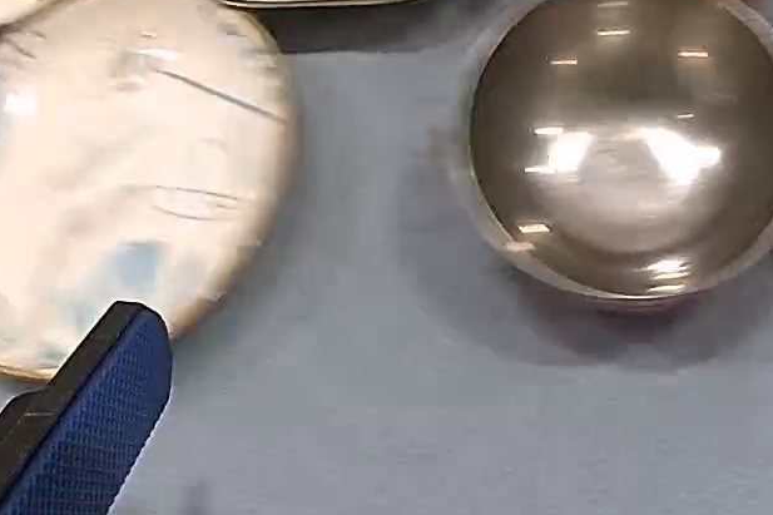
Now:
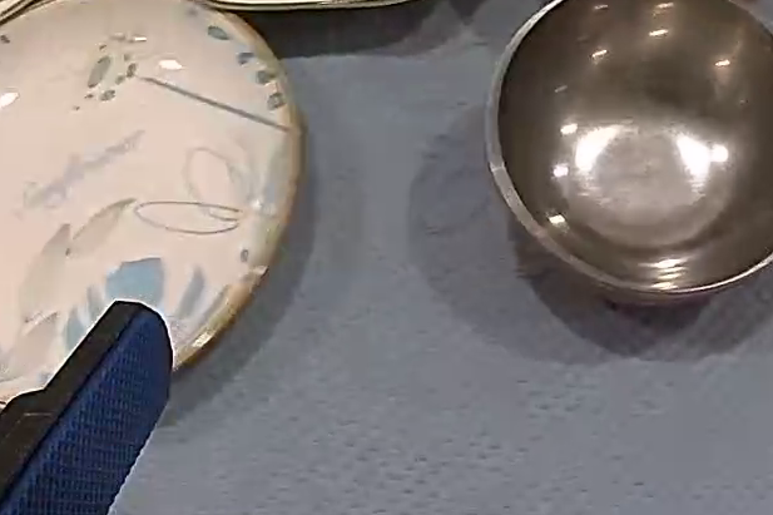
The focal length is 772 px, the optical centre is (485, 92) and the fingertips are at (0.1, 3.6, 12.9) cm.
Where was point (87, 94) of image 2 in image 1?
[108, 86]
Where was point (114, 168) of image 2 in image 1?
[128, 156]
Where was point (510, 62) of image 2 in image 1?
[488, 61]
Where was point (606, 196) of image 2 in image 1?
[578, 198]
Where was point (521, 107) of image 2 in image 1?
[494, 107]
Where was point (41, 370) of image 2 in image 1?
[50, 343]
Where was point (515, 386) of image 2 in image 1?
[490, 386]
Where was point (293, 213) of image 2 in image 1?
[286, 203]
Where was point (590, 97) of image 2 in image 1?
[568, 98]
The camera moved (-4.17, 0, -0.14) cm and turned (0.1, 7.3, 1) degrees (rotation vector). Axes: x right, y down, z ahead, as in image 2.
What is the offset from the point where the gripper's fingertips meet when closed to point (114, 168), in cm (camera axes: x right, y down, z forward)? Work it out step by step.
In image 1: (128, 156)
Lens distortion: large, but it has little effect on this depth
Without the rotation = (128, 156) rotated by (-0.1, -7.3, -1) degrees = (2, 170)
Shift in x = 2 − 114 = -112 px
Pixels from centre = 2 − 485 = -483 px
Depth = (focal length × move right − pixels from centre × move ahead) / shift = (772 × (-4.17) − (-483) × (-0.14)) / (-112) = (-3219.24 − 67.62) / (-112) = -3286.86 / (-112) = 29.3 cm
Right of the camera ≈ -15.3 cm
Down from the camera ≈ 3.2 cm
Offset = (right, down, depth) − fingertips = (-15.3, 3.2, 29.3) − (0.1, 3.6, 12.9) = (-15.4, -0.4, 16.4) cm
Between the fingers? no
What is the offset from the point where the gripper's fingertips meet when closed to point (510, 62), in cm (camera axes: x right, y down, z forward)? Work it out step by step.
In image 1: (488, 61)
Lens distortion: small
Without the rotation = (488, 61) rotated by (-0.1, -7.3, -1) degrees = (389, 63)
Shift in x = 389 − 510 = -121 px
Pixels from centre = 389 − 485 = -96 px
Depth = (focal length × move right − pixels from centre × move ahead) / shift = (772 × (-4.17) − (-96) × (-0.14)) / (-121) = (-3219.24 − 13.44) / (-121) = -3232.68 / (-121) = 26.7 cm
Right of the camera = (x − centre x) × depth / focal length = (510 − 485) × 26.7 / 772 = 0.9 cm
Down from the camera = (y − centre y) × depth / focal length = (62 − 92) × 26.7 / 772 = -1.0 cm
Offset = (right, down, depth) − fingertips = (0.9, -1.0, 26.7) − (0.1, 3.6, 12.9) = (0.8, -4.6, 13.8) cm
Between the fingers? no
